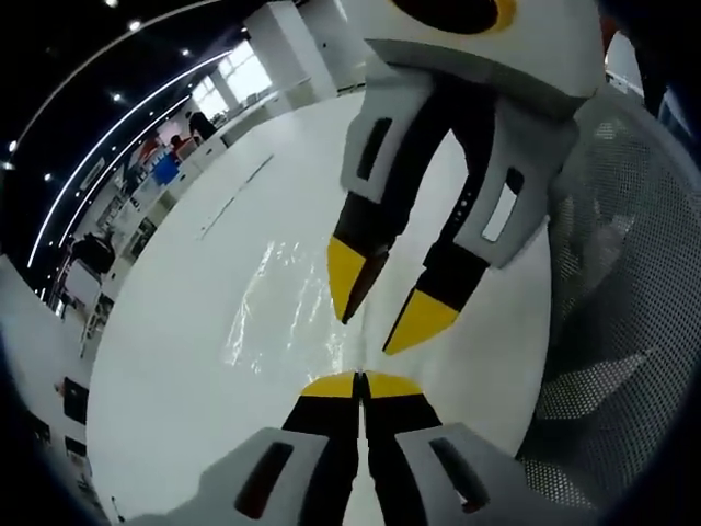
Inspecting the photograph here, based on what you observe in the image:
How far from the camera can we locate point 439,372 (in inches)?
5.94

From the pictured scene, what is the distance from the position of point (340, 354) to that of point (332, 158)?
1.162 feet

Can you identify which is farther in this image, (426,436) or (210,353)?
(210,353)

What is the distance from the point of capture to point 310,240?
11.17 inches

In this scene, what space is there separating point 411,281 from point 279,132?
77.8cm

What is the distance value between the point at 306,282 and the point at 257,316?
2.73 inches

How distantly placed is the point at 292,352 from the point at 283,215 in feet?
0.717

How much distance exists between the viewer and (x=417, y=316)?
0.345 ft

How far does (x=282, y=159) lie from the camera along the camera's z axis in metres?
0.506

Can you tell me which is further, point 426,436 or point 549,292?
point 549,292

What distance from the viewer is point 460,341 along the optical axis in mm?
158

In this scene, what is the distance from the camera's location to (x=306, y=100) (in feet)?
10.340

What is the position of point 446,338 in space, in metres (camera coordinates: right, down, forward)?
(0.070, 0.058, 0.164)

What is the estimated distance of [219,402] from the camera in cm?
18.8

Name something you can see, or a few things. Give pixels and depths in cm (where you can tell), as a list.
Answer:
- grey mesh chair [619,285]
- white table [175,362]: 24.5 cm
- clear plastic zip bag [287,298]

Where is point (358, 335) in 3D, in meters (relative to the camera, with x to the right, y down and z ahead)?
(0.002, 0.062, 0.191)

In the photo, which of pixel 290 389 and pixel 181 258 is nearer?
pixel 290 389

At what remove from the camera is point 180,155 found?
2.500 m
